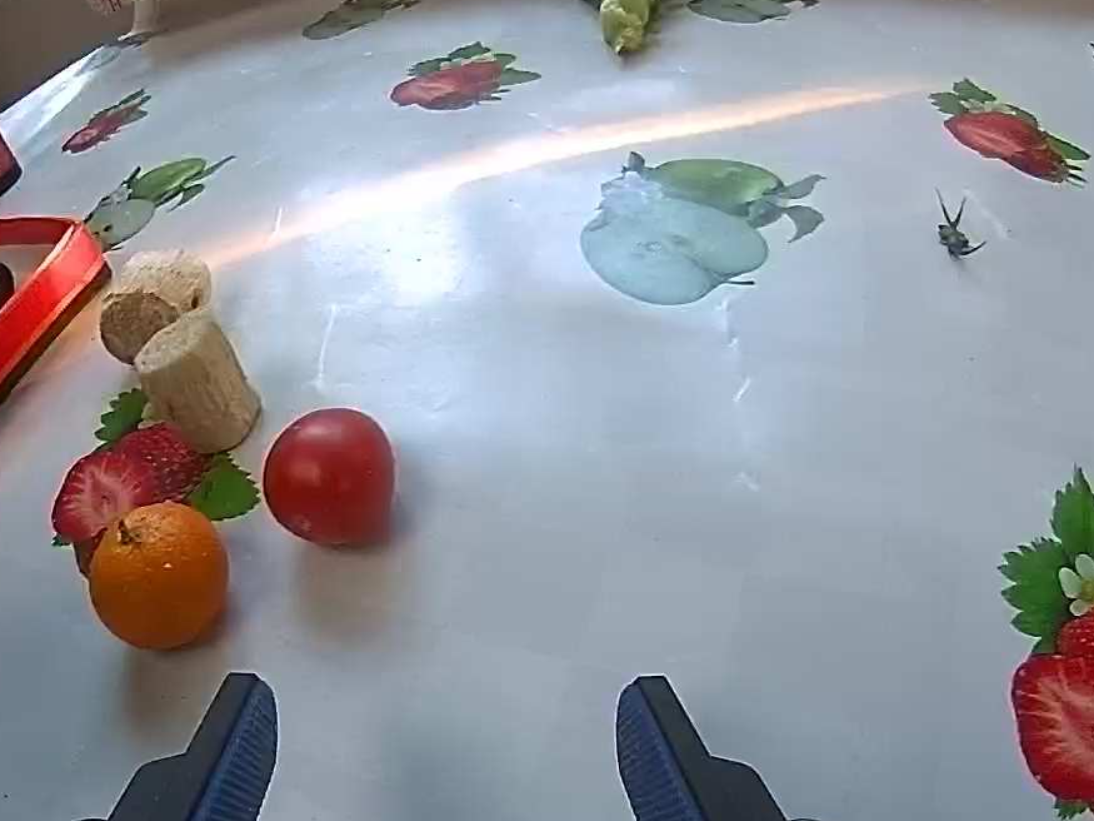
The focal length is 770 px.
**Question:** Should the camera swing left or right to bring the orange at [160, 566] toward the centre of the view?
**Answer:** Left

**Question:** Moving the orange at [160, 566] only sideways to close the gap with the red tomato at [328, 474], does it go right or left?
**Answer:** Right

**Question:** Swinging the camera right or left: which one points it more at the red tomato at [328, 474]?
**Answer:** Left

